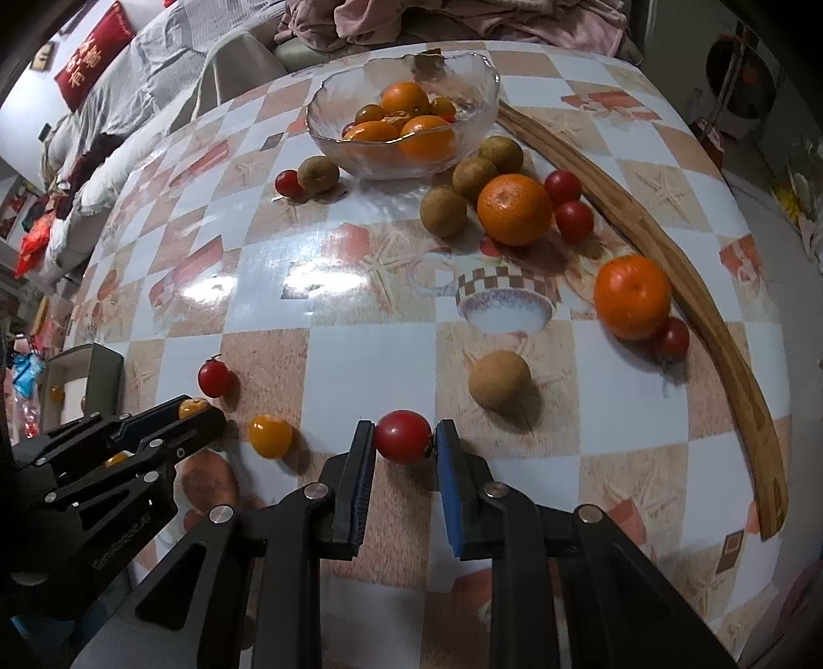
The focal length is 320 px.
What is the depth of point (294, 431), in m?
0.15
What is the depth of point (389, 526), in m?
0.13
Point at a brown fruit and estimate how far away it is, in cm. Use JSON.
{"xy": [472, 173], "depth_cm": 14.3}
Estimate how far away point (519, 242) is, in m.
0.14
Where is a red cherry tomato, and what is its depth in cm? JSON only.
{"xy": [401, 433], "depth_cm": 11.3}
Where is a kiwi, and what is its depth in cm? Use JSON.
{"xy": [504, 152], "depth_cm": 14.5}
